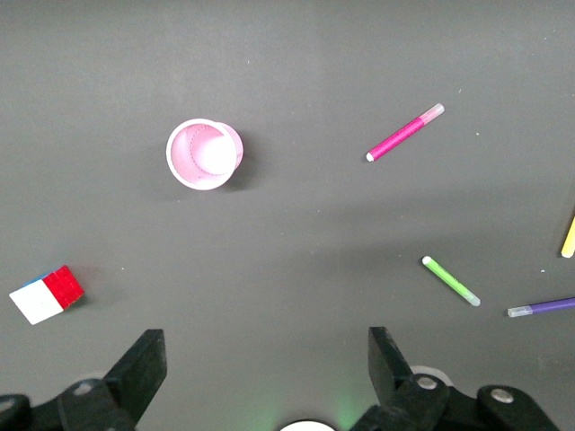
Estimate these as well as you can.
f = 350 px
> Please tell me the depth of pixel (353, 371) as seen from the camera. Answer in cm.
64.8 centimetres
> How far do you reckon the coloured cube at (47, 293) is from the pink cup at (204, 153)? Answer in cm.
32.6 centimetres
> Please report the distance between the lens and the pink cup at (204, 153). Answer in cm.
53.6 centimetres
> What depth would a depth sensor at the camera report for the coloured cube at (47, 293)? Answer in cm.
53.5 centimetres
